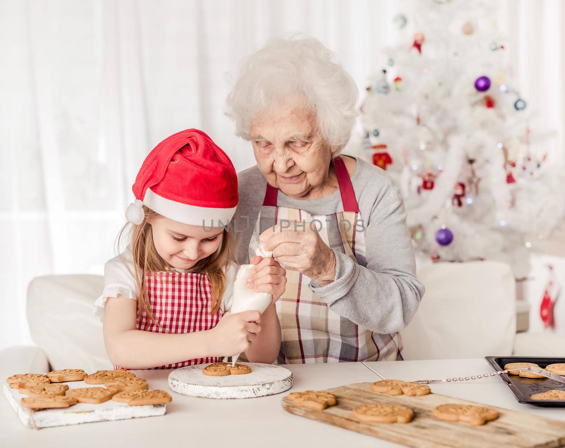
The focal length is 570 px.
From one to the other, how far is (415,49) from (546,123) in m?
1.93

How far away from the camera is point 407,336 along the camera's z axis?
7.34 feet

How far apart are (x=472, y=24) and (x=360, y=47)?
90cm

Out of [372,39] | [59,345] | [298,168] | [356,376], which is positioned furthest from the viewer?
[372,39]

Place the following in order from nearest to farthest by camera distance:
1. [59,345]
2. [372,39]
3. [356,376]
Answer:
1. [356,376]
2. [59,345]
3. [372,39]

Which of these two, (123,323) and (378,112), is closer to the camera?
(123,323)

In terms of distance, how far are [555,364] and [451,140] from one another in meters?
2.16

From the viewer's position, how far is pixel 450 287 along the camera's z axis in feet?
7.41

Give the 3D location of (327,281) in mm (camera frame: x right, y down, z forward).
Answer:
(111, 144, 1418)

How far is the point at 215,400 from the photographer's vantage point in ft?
3.73

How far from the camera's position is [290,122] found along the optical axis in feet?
5.26

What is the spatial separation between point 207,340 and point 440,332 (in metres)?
1.23

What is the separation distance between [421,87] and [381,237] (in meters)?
1.83

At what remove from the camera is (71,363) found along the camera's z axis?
197 centimetres

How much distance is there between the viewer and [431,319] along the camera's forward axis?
7.35 feet

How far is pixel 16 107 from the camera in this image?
10.3 ft

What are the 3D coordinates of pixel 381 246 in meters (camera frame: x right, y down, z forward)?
(0.30, 0.07, 1.72)

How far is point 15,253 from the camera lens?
3186 millimetres

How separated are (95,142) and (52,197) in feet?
1.31

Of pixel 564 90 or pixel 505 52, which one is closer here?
pixel 505 52

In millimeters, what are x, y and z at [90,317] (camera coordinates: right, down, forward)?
(-677, 332, 2012)

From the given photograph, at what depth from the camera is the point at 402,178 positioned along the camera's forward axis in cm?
336
